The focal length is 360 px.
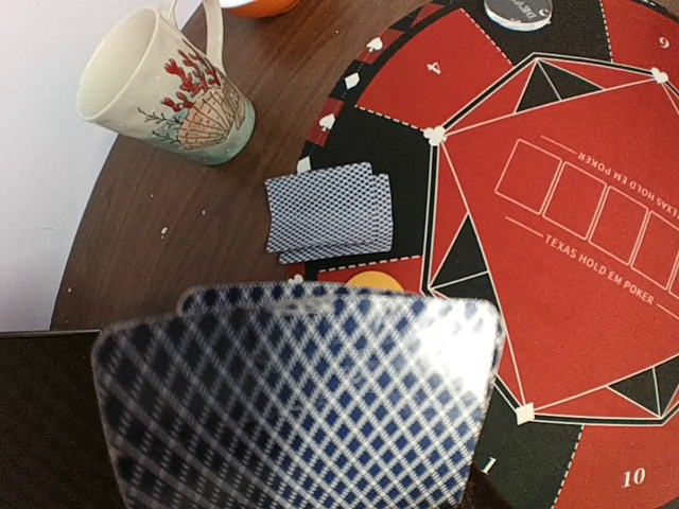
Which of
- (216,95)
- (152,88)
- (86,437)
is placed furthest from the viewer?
(86,437)

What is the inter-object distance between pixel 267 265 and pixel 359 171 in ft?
0.339

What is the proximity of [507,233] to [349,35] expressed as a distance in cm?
22.2

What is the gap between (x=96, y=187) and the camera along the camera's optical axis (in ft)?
1.246

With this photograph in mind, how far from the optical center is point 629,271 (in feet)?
0.630

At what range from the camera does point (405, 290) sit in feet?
0.790

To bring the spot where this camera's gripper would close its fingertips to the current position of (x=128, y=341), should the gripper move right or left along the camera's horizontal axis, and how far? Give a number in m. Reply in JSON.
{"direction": "left", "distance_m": 0.030}

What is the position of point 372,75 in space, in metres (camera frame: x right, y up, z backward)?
(0.019, 0.155, -0.265)

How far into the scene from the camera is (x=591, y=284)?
0.201 m

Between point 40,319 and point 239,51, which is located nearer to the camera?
point 239,51

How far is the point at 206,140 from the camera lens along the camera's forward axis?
25.9cm

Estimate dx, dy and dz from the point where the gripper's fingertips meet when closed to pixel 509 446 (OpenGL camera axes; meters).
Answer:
(0.109, -0.073, -0.114)

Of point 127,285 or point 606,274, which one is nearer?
point 606,274

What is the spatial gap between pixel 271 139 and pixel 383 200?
12.0 cm

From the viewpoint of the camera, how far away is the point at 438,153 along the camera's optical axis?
242mm

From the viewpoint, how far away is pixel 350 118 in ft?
0.875

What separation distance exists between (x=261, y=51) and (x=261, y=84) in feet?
0.145

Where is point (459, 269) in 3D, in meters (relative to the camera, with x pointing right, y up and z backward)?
(0.074, -0.003, -0.231)

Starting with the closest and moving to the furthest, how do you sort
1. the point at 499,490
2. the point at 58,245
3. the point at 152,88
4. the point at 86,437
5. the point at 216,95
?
the point at 152,88 < the point at 499,490 < the point at 216,95 < the point at 86,437 < the point at 58,245

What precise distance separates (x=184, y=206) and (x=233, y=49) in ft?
0.586

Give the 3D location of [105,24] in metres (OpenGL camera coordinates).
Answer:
(-0.288, 0.282, -0.286)

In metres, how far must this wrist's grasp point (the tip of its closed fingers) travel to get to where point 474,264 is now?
0.166

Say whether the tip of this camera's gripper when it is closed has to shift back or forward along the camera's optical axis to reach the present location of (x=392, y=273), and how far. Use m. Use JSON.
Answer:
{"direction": "forward", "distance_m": 0.152}

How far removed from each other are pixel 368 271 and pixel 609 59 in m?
0.264

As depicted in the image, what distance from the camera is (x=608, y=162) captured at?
0.202m

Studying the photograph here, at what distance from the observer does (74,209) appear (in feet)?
1.232

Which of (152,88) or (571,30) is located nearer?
(152,88)
